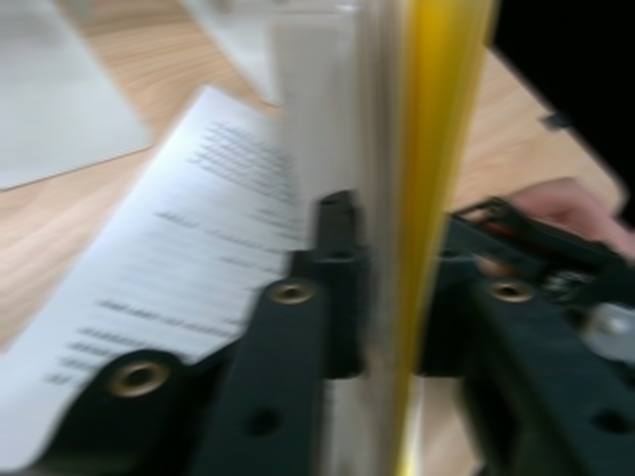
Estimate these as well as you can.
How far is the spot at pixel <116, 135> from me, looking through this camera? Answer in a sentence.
It's roughly 23.5cm from the lens.
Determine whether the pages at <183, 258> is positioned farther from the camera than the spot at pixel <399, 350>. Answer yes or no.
Yes.
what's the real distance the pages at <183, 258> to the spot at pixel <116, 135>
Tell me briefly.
About 7.8cm, straight-line.
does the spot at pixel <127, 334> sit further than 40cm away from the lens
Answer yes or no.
No.
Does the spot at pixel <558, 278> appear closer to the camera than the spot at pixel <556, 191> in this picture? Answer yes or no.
Yes.
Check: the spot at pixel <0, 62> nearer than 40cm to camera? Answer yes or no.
Yes.
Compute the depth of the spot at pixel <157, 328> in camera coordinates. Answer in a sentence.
Its depth is about 19.6cm.
